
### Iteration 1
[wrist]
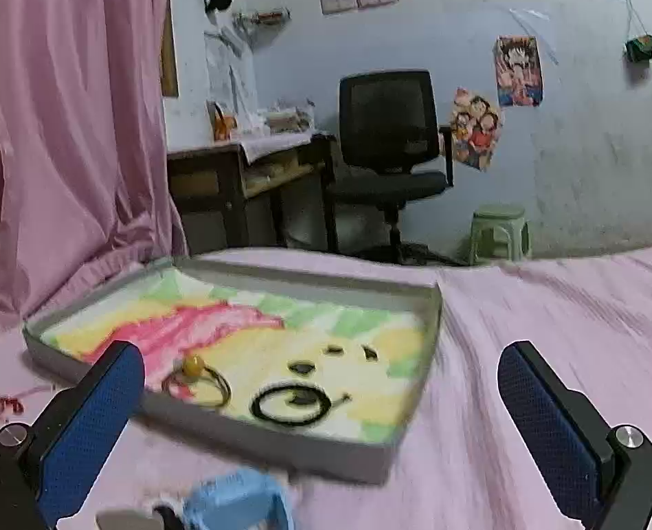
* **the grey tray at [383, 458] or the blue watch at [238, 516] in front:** The blue watch

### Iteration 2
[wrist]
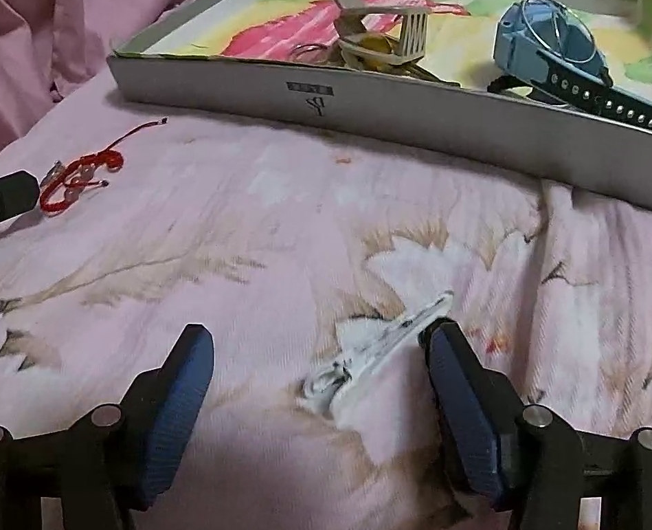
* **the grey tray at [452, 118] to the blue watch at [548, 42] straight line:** 3.0 in
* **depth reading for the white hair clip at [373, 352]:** 4.7 in
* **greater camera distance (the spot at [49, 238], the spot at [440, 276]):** The spot at [49, 238]

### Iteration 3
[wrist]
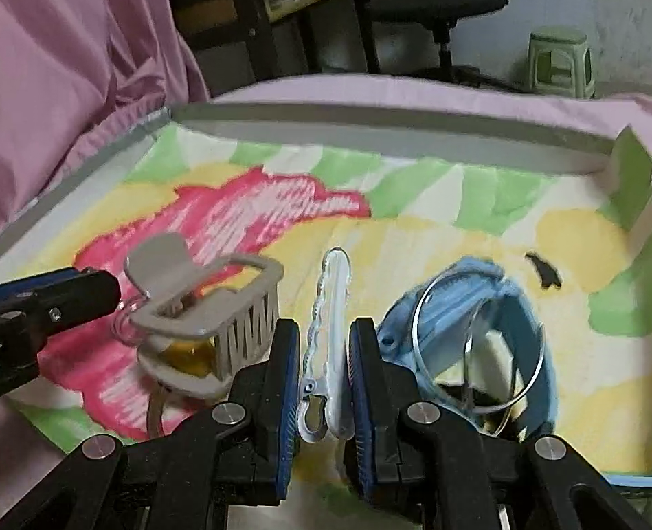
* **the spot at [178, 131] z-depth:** 12.6 in
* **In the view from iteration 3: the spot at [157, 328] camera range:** 4.9 in
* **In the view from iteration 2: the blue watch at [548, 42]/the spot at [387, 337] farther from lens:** The blue watch at [548, 42]
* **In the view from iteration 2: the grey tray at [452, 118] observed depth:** 6.0 in
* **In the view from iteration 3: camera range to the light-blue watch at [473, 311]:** 4.9 in
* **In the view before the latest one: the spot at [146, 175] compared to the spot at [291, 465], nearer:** The spot at [291, 465]
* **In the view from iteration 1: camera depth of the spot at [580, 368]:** 11.4 in
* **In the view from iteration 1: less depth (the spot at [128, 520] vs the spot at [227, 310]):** The spot at [128, 520]
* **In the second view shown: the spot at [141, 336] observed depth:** 4.6 in
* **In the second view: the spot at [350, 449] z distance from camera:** 3.9 in
